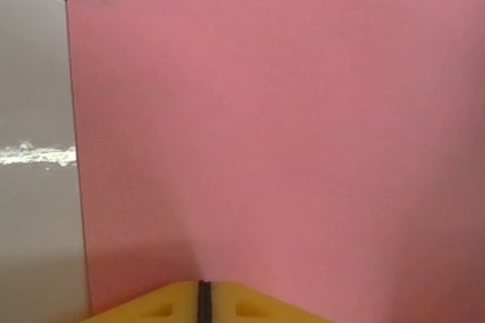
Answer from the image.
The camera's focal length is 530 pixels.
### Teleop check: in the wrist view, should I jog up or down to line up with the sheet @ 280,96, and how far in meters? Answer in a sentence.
Moving 0.029 meters up aligns it.

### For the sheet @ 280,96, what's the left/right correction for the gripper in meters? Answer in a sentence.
I'd say 0.015 meters right.

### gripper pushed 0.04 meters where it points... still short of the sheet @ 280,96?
No.

